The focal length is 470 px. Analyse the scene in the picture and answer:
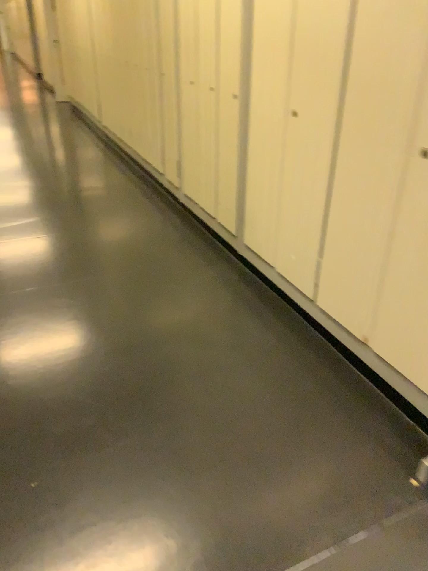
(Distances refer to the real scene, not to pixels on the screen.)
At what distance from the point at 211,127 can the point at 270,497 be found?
2.07 m

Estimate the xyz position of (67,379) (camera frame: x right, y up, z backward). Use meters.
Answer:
(-0.61, -0.42, -1.98)

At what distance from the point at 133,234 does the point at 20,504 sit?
211 centimetres

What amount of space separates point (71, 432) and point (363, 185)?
4.57 ft

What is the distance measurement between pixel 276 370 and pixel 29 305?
1341 mm

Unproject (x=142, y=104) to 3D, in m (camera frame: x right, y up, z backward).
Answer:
(-0.59, 1.46, -3.95)

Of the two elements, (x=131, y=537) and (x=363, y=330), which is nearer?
(x=131, y=537)

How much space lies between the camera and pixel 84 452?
165cm

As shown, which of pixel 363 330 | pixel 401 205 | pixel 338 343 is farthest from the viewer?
pixel 338 343

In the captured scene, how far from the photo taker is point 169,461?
64.1 inches

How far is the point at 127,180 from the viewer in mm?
4367

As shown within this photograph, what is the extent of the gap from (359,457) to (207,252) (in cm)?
173

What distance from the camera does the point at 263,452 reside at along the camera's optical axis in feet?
5.48

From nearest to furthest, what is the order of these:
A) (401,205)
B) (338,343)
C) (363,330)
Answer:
(401,205)
(363,330)
(338,343)

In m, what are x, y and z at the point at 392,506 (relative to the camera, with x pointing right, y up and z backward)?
(0.57, -0.72, -1.50)

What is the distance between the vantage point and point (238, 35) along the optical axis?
2.32 metres

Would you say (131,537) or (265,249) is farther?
(265,249)

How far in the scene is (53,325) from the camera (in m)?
2.33

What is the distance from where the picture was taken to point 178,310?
248 centimetres

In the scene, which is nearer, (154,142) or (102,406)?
(102,406)

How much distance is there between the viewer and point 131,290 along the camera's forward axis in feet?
8.70

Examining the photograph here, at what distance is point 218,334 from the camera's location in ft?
7.50

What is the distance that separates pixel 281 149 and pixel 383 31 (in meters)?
0.74
